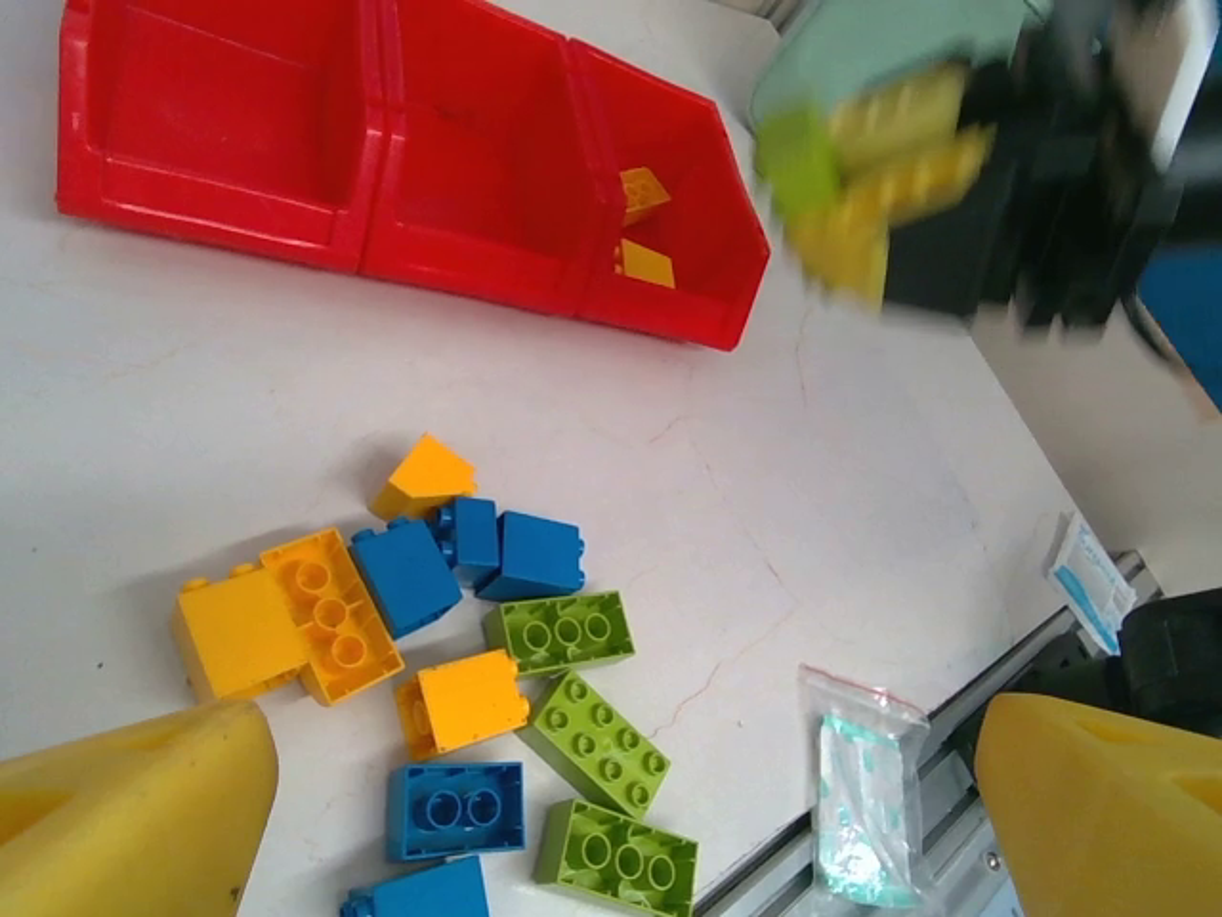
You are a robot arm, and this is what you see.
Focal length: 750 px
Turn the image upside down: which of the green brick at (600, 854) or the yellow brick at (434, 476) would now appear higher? the green brick
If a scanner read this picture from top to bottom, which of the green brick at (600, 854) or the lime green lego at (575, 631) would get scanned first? the lime green lego
